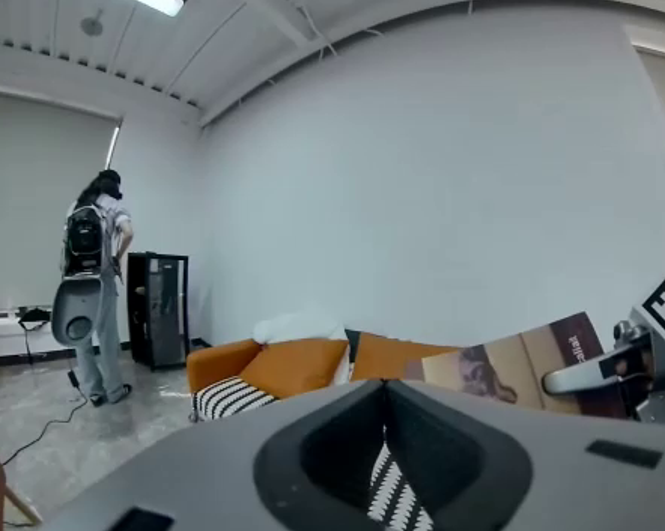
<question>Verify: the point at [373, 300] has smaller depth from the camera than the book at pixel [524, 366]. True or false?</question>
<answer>False</answer>
